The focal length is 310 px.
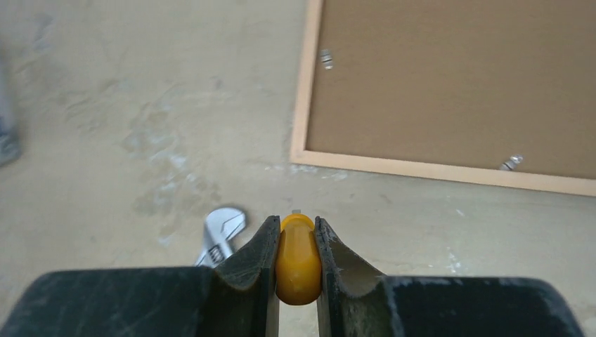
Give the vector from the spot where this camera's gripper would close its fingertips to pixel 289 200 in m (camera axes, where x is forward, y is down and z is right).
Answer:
(0.199, 0.005, -0.015)

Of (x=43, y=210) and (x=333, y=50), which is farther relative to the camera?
(x=43, y=210)

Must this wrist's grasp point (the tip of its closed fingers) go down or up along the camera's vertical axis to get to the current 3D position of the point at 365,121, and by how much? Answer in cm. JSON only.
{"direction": "up", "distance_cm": 8.0}

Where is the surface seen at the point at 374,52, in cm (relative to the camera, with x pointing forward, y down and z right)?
(32.0, -12.7, 7.4)

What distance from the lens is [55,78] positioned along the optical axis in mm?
429

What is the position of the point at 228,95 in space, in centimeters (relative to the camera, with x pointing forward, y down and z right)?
(36.7, -9.3, -9.0)

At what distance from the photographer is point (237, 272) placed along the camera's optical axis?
8.1cm

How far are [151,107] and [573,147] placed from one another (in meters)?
0.46

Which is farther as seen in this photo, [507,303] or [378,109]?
[378,109]

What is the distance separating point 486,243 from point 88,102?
0.52 m

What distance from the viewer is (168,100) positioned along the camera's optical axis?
386 mm

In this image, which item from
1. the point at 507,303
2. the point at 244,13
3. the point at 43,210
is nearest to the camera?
the point at 507,303

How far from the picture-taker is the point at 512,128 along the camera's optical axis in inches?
11.41

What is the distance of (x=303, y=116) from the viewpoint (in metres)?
0.33

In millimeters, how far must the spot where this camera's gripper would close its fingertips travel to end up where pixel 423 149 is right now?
207

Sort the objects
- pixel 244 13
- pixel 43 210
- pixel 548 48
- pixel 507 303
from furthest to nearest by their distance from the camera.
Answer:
pixel 43 210, pixel 244 13, pixel 548 48, pixel 507 303

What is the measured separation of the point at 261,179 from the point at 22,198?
0.37m

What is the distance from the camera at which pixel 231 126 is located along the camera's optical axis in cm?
36.5

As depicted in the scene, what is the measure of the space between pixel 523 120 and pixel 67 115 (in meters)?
0.56

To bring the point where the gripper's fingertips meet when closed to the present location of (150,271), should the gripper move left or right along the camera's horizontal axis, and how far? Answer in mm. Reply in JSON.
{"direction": "left", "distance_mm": 16}

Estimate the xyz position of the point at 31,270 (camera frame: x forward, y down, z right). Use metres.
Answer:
(0.432, 0.140, -0.389)

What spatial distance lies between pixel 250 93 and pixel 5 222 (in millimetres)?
421

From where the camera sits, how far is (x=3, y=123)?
1.391ft

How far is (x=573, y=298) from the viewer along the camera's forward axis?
0.28 m

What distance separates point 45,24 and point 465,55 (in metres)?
0.56

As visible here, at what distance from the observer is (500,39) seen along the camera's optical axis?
11.56 inches

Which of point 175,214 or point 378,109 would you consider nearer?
point 378,109
